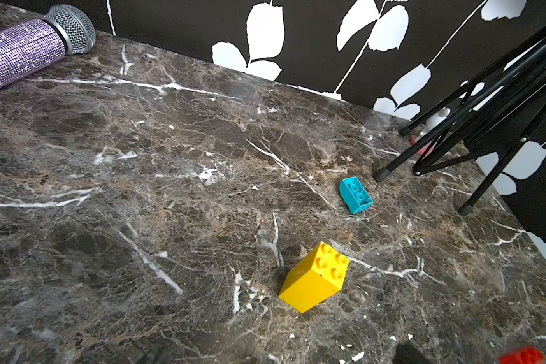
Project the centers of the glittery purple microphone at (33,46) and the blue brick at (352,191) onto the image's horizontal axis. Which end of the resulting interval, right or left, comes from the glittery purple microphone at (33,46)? left
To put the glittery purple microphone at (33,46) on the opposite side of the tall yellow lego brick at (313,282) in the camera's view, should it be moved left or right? right
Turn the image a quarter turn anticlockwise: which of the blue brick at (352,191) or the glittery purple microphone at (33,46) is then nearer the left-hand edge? the glittery purple microphone
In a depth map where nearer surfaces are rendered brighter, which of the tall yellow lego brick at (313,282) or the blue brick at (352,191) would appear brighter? the tall yellow lego brick
